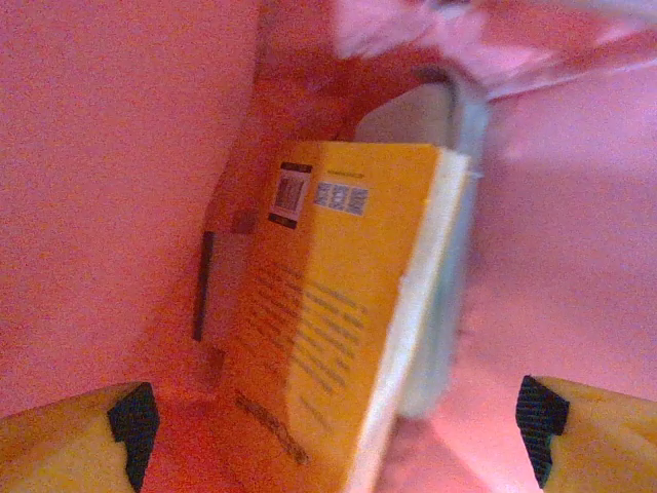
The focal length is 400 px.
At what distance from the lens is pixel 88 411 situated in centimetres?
7.6

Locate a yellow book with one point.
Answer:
(329, 308)

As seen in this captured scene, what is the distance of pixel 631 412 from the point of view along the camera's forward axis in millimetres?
71

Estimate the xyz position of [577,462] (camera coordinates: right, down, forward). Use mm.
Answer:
(45, 40, 73)

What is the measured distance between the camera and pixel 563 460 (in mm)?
78

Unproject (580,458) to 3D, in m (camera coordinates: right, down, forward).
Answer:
(0.045, 0.039, 0.072)

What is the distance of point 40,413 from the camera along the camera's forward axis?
75mm

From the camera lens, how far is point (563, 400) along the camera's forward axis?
0.253 ft

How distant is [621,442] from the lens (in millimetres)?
63

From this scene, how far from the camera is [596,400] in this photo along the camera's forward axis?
0.250 feet

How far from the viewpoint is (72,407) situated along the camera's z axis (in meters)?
0.077
